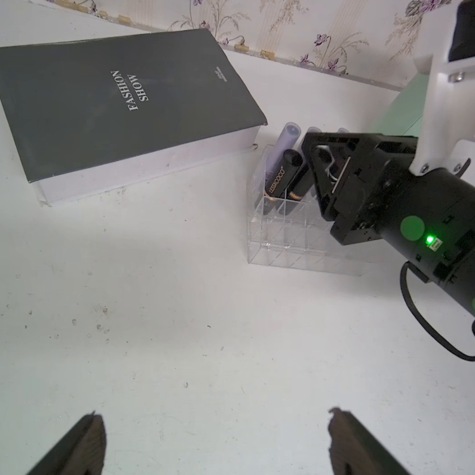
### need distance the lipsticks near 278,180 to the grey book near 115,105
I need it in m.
0.191 metres.

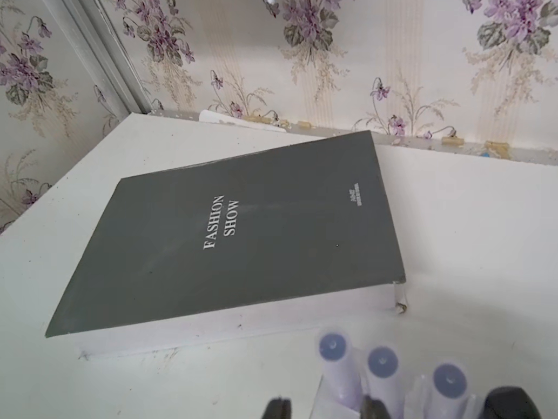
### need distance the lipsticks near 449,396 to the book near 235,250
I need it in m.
0.197 metres.

